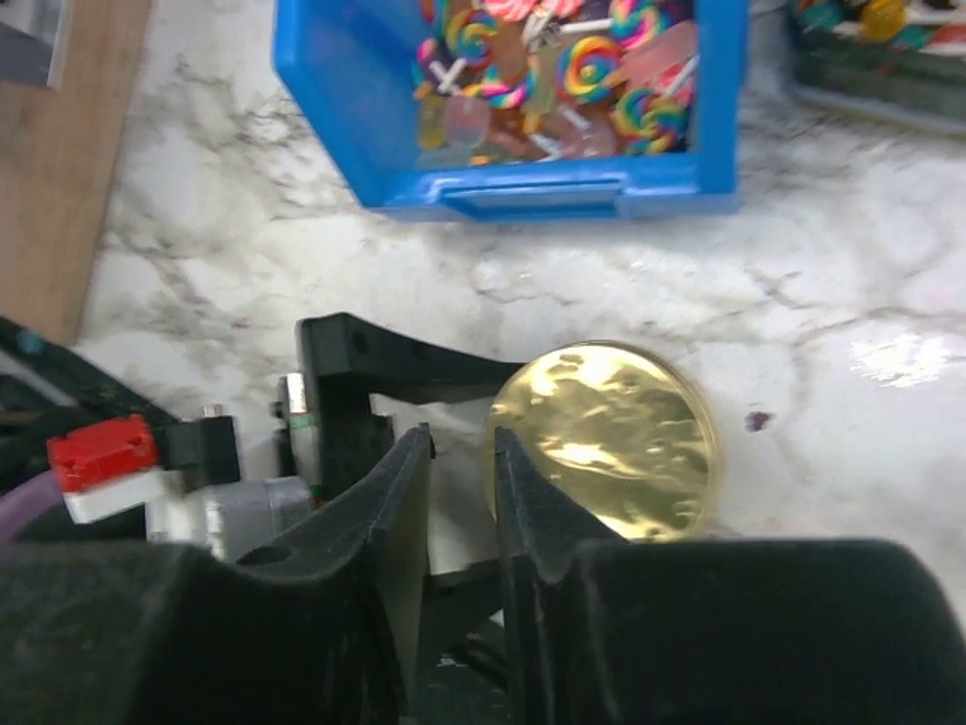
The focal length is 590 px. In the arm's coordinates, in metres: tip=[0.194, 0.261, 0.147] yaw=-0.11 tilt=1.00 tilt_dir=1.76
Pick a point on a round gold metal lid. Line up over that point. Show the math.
Round gold metal lid: pixel (615, 429)
Spot straight below the gripper: (551, 431)
Error right in the image ~ 0.022 m
Error up in the image ~ 0.001 m
Image right, in the arm's axes = (cos(yaw), sin(yaw)) = (cos(-0.11), sin(-0.11)) = (0.994, -0.110)
Image up, in the arm's axes = (-sin(yaw), cos(yaw)) = (0.110, 0.994)
Move = error right * image right + error up * image up = 0.022 * (0.994, -0.110) + 0.001 * (0.110, 0.994) = (0.022, -0.001) m
New position = tip + move = (0.194, 0.261) + (0.022, -0.001) = (0.216, 0.260) m
Distance to move = sqrt(0.022**2 + (-0.001)**2) = 0.022 m
Lined up to begin with (within 0.02 m)? 0.022 >= 0.02, so no
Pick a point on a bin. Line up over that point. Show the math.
Bin: pixel (343, 52)
Spot straight below the gripper: (551, 431)
Error right in the image ~ -0.069 m
Error up in the image ~ 0.142 m
Image right, in the arm's axes = (cos(yaw), sin(yaw)) = (cos(-0.11), sin(-0.11)) = (0.994, -0.110)
Image up, in the arm's axes = (-sin(yaw), cos(yaw)) = (0.110, 0.994)
Move = error right * image right + error up * image up = -0.069 * (0.994, -0.110) + 0.142 * (0.110, 0.994) = (-0.053, 0.149) m
New position = tip + move = (0.194, 0.261) + (-0.053, 0.149) = (0.141, 0.410) m
Distance to move = sqrt((-0.053)**2 + 0.149**2) = 0.158 m
Lined up to begin with (within 0.02 m)? 0.158 >= 0.02, so no
